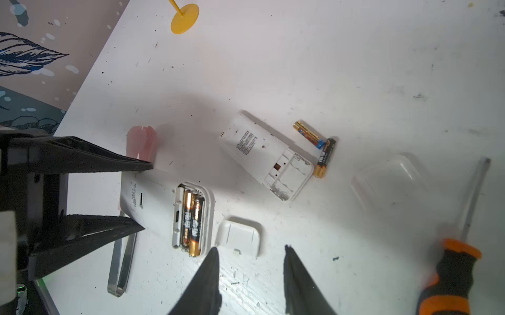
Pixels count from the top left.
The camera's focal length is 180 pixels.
fingers-to-orange-and-black screwdriver vertical offset, gripper frame:
0.048 m down
lateral move to align with the orange-and-black screwdriver:
0.152 m to the right
the loose white battery cover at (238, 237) distance (gripper tips):
0.128 m
forward gripper travel left to the orange-and-black screwdriver:
0.019 m
